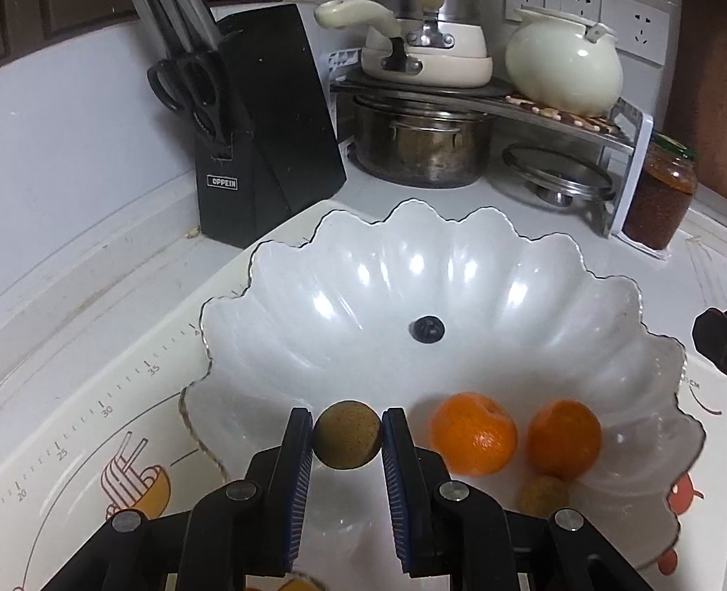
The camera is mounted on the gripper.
> Point to a small brown longan, then give the depth in cm.
(541, 494), 15.9 cm
> How far is the brownish-green round fruit near (347, 435) located from the point at (338, 25) (cm)? Answer in a sentence.
Measured point to point, the brownish-green round fruit near (347, 435) and the point at (338, 25) are 32.1 cm apart.
> Point to the black knife block.
(264, 131)
> What depth does the camera see the white scalloped bowl near (475, 286) at (cm)? Answer in a sentence.
Along the camera's viewing axis, the white scalloped bowl near (475, 286) is 28.9 cm out.
